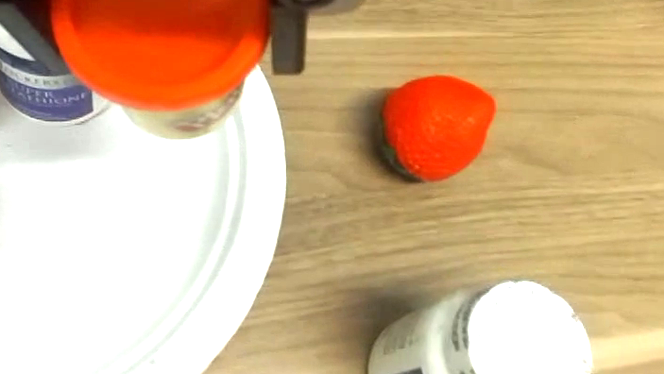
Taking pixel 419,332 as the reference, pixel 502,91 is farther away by 4 in.
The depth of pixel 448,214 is 12 in.
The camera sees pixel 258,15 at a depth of 6 in.
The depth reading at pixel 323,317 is 11 in.
